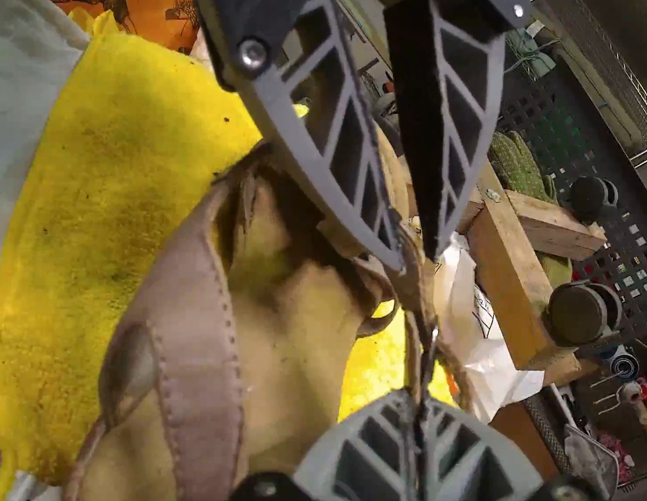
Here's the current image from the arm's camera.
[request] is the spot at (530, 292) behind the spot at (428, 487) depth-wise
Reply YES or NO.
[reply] YES
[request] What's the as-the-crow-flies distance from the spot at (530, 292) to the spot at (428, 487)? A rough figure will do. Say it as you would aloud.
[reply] Two hundred seventy-eight millimetres
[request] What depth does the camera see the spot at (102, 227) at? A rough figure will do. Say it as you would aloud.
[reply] One hundred sixty-six millimetres
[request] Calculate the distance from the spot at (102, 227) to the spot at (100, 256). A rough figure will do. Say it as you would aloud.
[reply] Eleven millimetres
